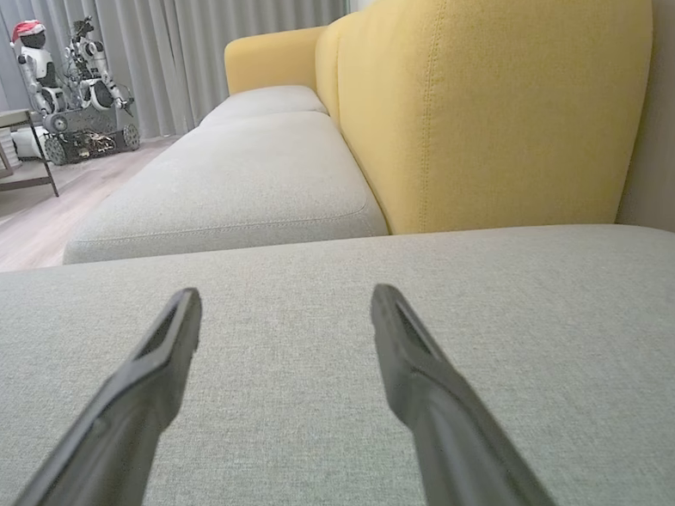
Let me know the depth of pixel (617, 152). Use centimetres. About 61.6 cm.
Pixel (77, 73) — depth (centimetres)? About 305.4 cm.
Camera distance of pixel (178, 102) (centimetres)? About 361.9 cm.
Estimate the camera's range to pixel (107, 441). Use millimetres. About 62 mm.
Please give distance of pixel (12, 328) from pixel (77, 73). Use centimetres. About 353.1 cm.
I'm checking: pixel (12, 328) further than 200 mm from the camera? Yes.
